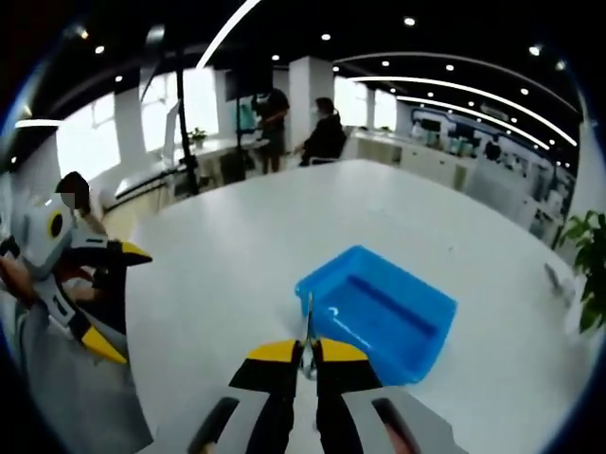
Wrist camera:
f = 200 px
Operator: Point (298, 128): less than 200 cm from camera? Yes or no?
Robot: No
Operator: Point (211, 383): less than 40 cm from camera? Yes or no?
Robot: Yes
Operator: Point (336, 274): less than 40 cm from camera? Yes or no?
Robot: Yes
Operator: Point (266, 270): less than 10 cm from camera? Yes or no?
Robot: No
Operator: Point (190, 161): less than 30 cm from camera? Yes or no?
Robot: No
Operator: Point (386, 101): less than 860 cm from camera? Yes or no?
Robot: Yes
